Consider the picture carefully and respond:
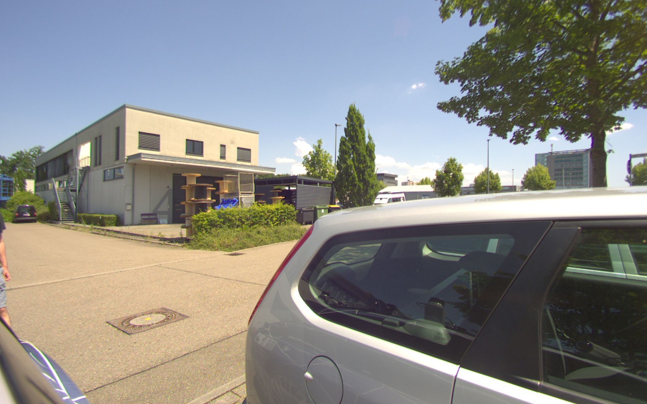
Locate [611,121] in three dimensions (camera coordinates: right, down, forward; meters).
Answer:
(6.44, -1.75, 7.60)

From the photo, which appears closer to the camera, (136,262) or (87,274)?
(87,274)

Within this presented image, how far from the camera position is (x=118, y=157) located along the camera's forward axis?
27041mm

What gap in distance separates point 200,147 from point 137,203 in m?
7.37

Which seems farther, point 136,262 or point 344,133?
point 344,133

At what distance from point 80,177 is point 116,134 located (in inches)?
474

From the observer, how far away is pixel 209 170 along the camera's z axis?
29329 millimetres

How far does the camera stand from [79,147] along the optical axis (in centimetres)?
3601

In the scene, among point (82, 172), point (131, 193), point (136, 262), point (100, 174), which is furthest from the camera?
point (82, 172)

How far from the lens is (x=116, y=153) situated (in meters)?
27.5

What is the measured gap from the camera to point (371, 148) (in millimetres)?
26660

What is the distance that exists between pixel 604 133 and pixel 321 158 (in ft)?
90.0

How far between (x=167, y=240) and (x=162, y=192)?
47.6ft

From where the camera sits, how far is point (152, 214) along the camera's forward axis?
89.2ft

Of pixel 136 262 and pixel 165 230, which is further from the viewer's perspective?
pixel 165 230

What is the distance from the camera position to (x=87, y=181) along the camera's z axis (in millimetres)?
32520

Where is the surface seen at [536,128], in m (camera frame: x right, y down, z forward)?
(6.33, -2.12, 10.12)

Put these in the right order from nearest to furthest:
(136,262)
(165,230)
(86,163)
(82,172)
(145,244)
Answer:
1. (136,262)
2. (145,244)
3. (165,230)
4. (82,172)
5. (86,163)

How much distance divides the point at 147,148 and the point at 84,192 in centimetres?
1081

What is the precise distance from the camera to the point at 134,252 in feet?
37.2

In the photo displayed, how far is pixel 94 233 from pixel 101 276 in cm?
1684

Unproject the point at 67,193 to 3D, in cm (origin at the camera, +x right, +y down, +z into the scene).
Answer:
(-2597, -87, 3393)

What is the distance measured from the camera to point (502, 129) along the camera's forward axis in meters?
10.6
